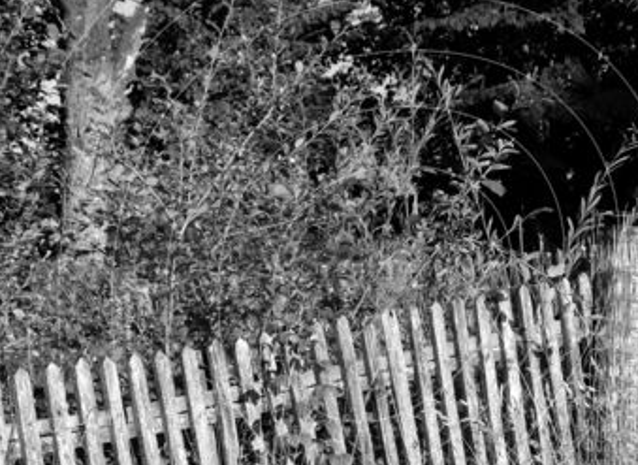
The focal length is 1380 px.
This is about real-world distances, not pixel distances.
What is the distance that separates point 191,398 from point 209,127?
6.80 feet

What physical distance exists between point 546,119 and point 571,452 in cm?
1751

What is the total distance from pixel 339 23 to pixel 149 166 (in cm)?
126

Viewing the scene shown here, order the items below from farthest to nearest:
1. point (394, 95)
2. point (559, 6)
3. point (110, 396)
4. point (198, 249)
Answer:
point (559, 6)
point (394, 95)
point (198, 249)
point (110, 396)

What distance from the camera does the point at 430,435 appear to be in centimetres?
535

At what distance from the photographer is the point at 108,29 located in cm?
1200

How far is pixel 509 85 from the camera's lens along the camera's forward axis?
20.9m

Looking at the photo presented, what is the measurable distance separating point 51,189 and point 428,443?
7.49ft

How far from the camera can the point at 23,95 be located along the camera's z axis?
650cm

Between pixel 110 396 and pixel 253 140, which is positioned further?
pixel 253 140

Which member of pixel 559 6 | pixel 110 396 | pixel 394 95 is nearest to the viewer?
pixel 110 396

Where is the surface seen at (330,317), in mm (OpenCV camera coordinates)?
(47, 348, 5644)

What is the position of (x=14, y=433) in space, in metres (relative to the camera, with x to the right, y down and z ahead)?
(-1.01, 0.67, 4.59)

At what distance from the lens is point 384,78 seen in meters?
7.33

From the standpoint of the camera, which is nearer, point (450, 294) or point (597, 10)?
point (450, 294)

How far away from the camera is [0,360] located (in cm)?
565

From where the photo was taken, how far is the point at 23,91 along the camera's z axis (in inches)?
256

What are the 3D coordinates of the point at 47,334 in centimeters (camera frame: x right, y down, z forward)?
(-116, 44, 593)

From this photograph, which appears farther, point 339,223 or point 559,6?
point 559,6

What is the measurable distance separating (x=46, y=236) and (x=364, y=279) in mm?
1543

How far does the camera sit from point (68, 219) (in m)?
6.42

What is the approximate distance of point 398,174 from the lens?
626cm

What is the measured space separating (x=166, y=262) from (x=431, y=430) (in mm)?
1331
